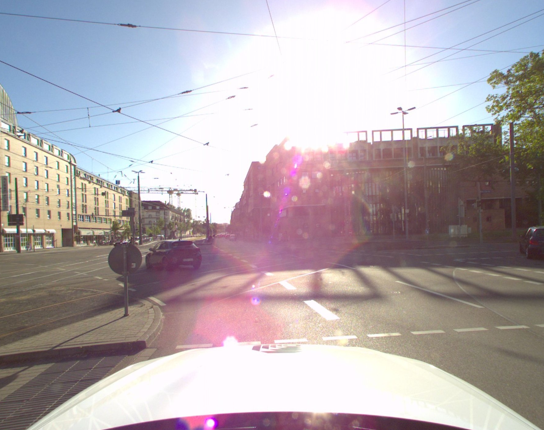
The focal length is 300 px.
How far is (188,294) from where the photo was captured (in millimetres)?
7834

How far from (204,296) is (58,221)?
242ft

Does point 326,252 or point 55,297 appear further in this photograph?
point 326,252

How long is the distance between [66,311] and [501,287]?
1063cm

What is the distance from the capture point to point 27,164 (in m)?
56.4

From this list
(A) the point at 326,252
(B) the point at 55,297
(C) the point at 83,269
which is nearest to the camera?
(B) the point at 55,297

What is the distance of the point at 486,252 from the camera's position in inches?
640

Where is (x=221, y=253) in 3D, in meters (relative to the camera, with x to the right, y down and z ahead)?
(-4.06, 3.16, 24.29)

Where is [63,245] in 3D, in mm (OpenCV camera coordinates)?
(-49351, 7387, 70659)

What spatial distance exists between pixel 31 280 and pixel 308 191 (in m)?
48.7

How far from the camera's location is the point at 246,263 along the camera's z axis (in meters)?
15.9

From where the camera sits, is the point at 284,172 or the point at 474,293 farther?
the point at 284,172

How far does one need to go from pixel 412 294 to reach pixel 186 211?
46204 millimetres

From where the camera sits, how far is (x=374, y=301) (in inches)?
246

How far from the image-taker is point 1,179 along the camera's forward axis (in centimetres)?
4893

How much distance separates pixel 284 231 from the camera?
62220mm

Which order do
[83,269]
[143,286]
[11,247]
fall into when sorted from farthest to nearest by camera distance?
[11,247] > [83,269] > [143,286]

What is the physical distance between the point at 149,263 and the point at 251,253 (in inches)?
357

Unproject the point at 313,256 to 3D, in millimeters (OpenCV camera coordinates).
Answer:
(2643, 2579, 18728)

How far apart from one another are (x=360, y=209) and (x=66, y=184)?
67328mm

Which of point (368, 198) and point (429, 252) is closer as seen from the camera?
point (429, 252)

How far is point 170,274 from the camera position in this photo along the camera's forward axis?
12473 mm

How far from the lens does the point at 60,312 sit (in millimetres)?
6740
